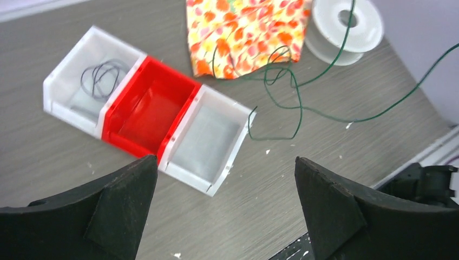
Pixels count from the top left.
Prompt: how much to nudge the hand left or right for the three-part tray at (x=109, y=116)
Use m. Round it. Return JSON. Use signs: + is right.
Response: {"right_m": -0.21}

Prompt: The three-part tray: still ahead of the fingertips after they advance 0.09 m in the direction they face? Return JSON.
Response: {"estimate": true}

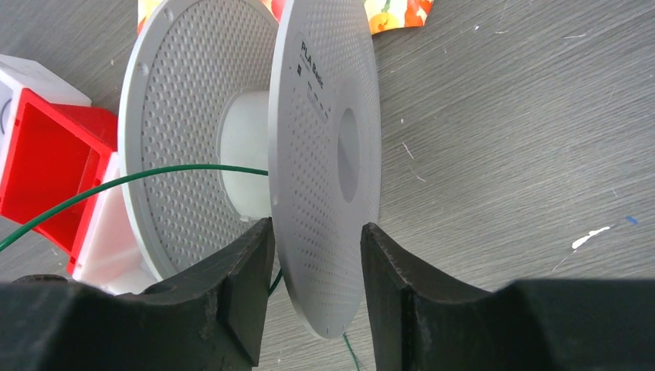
Prompt: The white spool at (x=324, y=100): still ahead of the fingertips after they advance 0.02 m in the direction they face? Return JSON.
Response: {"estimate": true}

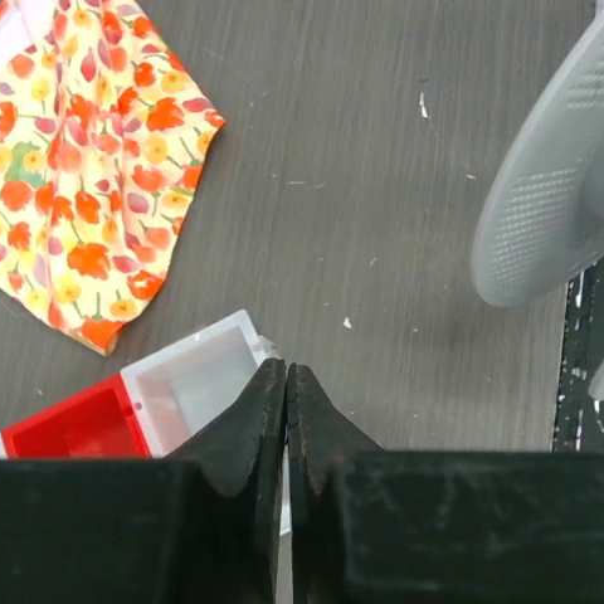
Prompt: The spool at (x=565, y=176): still ahead of the fingertips after they advance 0.053 m in the direction they face? Return JSON.
Response: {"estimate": true}

